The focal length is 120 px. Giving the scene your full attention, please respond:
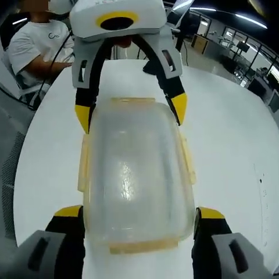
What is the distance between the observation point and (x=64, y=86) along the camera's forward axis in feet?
0.96

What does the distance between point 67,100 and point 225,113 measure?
1.449 feet

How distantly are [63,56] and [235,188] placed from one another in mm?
951

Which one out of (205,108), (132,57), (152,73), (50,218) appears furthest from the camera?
(132,57)

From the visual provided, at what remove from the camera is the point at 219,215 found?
0.234ft

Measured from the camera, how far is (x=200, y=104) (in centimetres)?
30.0

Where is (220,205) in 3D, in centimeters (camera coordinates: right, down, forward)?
(15.0, 11.7, 16.4)

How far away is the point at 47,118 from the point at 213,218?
33.4 cm

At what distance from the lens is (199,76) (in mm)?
405

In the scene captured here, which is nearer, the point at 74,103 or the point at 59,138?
the point at 59,138

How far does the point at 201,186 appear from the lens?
182 millimetres

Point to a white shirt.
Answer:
(38,46)

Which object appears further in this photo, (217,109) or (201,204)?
(217,109)

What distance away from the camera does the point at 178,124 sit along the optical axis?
0.16m

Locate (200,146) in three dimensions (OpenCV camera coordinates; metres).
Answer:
(0.123, 0.013, 0.225)

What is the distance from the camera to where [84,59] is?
11.0 cm

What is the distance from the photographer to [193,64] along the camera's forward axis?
7.490 ft

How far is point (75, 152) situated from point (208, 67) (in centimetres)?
351.6

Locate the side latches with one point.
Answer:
[187, 162]

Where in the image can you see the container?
[134, 168]
